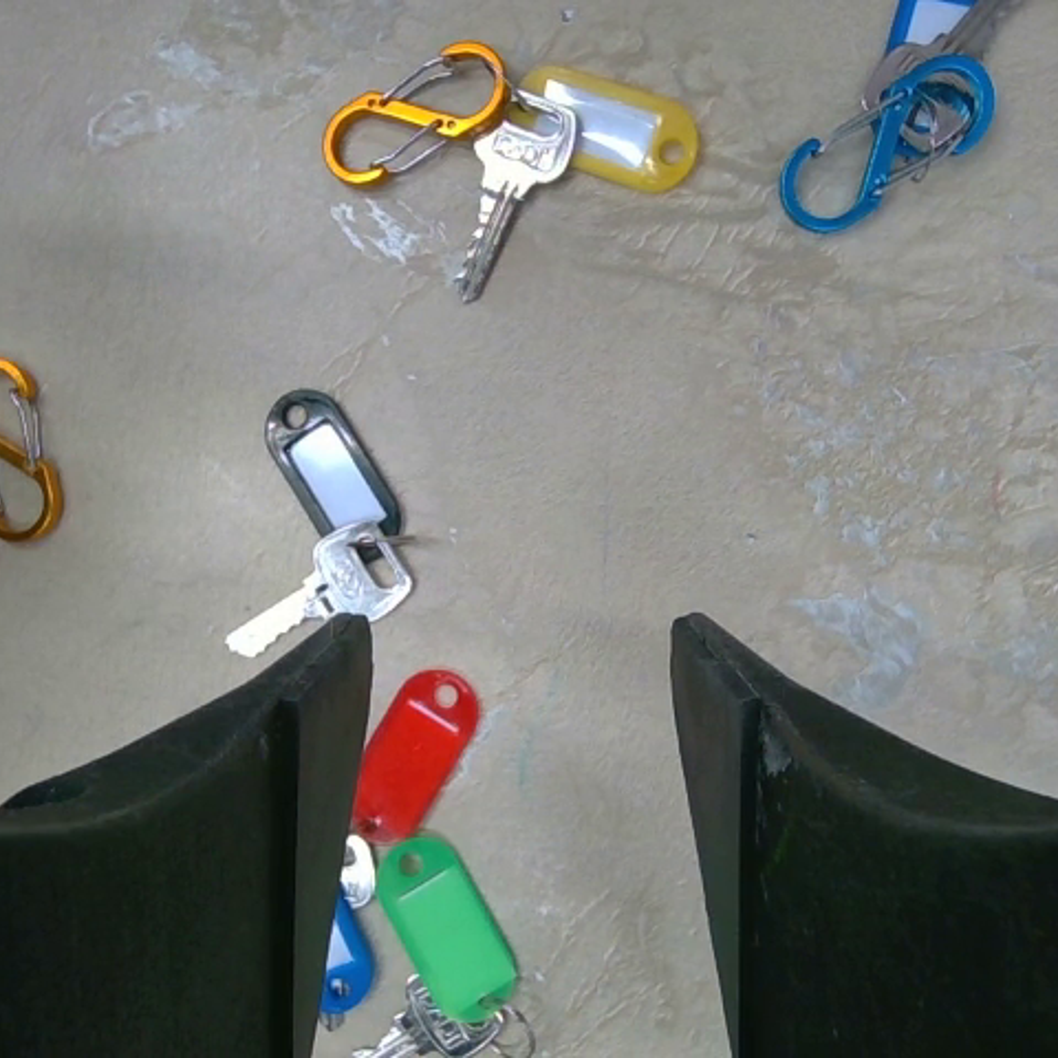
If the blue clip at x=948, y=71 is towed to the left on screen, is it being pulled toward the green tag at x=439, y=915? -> Yes
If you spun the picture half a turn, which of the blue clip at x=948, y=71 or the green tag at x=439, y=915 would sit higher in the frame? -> The green tag
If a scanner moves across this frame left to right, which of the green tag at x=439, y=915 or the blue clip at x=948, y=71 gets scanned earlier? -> The green tag
